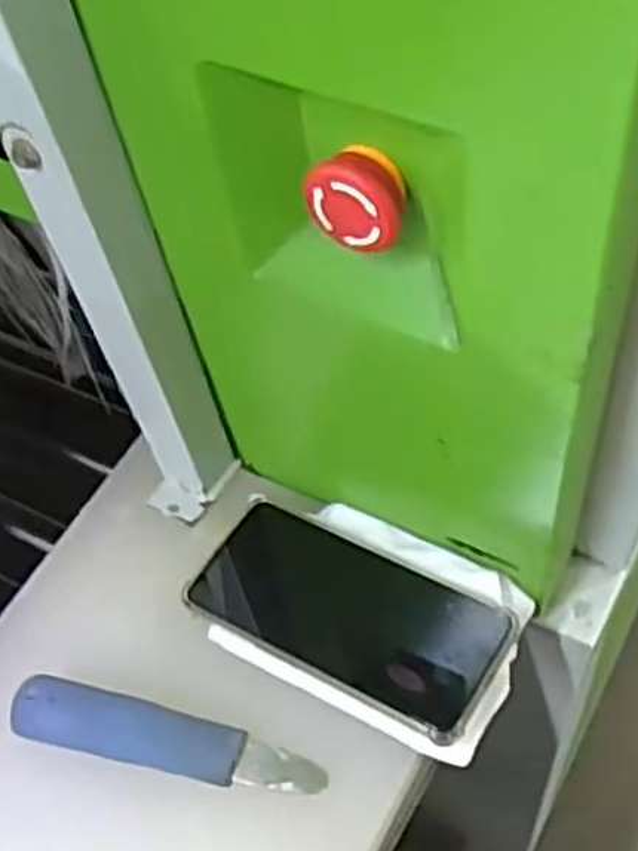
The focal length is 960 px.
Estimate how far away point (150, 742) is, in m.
0.456
